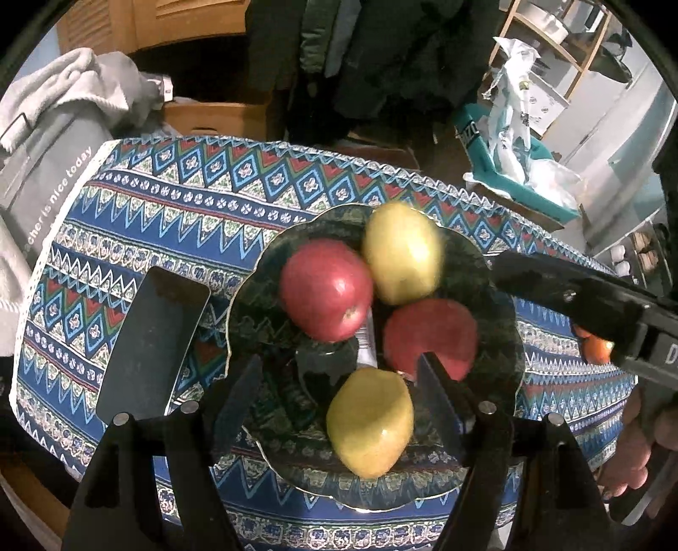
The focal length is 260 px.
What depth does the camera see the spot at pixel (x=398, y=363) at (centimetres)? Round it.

about 18 cm

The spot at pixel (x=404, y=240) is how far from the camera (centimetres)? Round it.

about 18 cm

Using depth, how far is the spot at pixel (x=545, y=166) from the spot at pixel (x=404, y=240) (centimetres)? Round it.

about 54 cm

